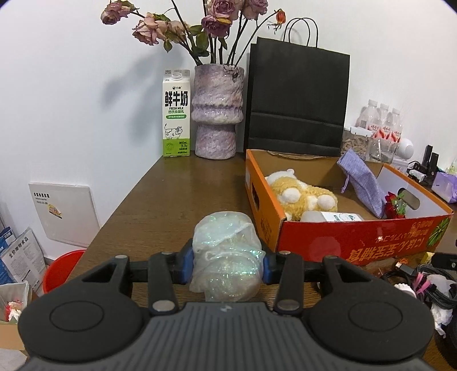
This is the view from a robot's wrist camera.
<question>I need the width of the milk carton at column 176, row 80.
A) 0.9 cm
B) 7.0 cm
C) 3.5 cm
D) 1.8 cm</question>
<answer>B)</answer>
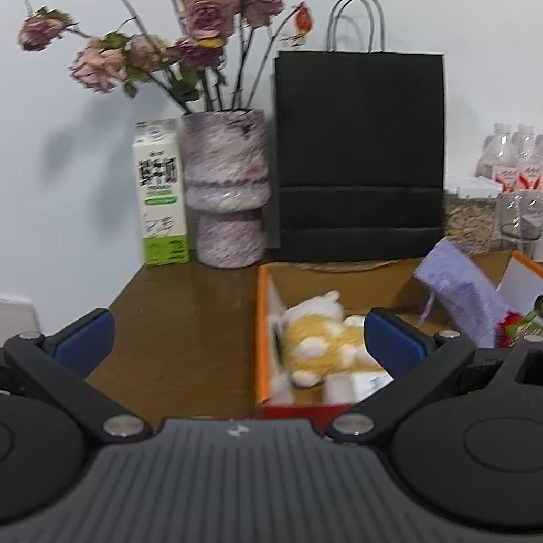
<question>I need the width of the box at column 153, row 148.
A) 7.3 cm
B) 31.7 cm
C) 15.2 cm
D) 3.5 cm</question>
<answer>A)</answer>
